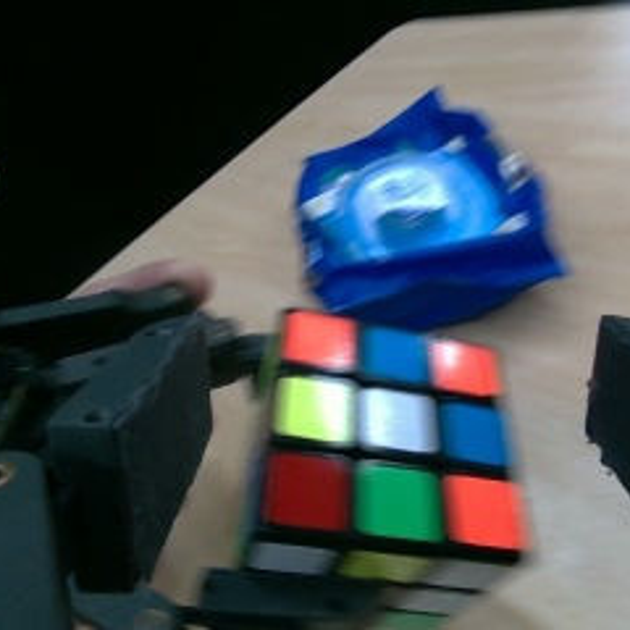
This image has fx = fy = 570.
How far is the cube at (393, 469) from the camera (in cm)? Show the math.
Real span ≈ 5.8 cm
Endpoints: (381, 581), (410, 331)
Span in pixels = √((410 − 381)² + (581 − 331)²) = 252 px
Depth = focal length × real span / span in pixels = 570 × 5.8 / 252 = 13.1 cm
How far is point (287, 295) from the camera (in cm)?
36.4
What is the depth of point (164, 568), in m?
0.257
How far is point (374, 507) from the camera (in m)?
0.115
